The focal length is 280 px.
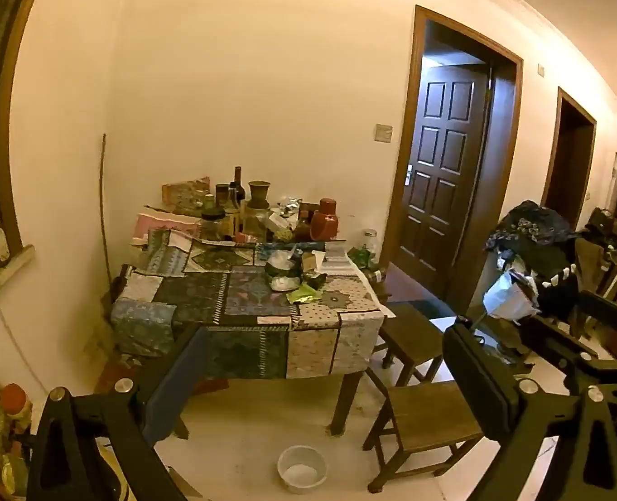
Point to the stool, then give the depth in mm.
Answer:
[430,418], 666 mm

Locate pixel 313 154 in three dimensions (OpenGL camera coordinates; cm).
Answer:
(1.8, 43.4, -121.0)

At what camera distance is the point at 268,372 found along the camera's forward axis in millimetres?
719

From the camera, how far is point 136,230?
2.913ft

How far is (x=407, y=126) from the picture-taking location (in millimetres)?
1218

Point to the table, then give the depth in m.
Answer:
(253,301), 0.733 m

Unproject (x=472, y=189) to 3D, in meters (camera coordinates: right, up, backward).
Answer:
(1.147, 0.430, -1.676)

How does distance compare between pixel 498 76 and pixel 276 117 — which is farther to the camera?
pixel 498 76

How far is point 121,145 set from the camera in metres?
0.990

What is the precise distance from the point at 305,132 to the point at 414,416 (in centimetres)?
117.5

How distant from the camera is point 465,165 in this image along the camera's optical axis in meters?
1.708

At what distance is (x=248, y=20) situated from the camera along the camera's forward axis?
2.880ft

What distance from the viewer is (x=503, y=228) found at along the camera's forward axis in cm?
146.6

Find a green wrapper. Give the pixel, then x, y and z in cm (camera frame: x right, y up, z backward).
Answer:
(302, 294), at (-1.7, -12.1, -76.4)

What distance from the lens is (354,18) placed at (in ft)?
3.091

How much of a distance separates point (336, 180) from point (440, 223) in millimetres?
1168

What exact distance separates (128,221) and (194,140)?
512mm

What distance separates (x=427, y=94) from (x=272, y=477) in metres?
2.684

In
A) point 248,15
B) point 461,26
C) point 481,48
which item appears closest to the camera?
point 248,15

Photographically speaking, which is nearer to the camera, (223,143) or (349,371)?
(349,371)
